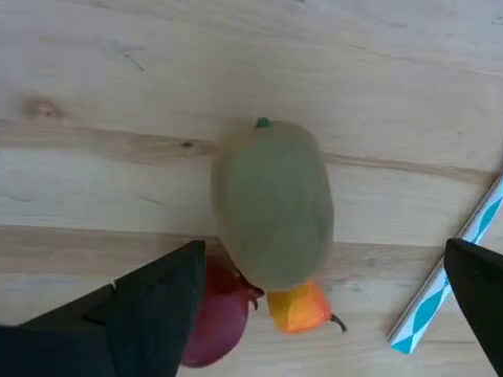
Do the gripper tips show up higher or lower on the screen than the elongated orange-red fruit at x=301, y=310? higher
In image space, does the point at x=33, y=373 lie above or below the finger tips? below
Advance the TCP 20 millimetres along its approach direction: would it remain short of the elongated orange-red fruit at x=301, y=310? yep
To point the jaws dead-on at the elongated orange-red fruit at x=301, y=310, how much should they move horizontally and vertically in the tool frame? 6 millimetres to the left and 56 millimetres down
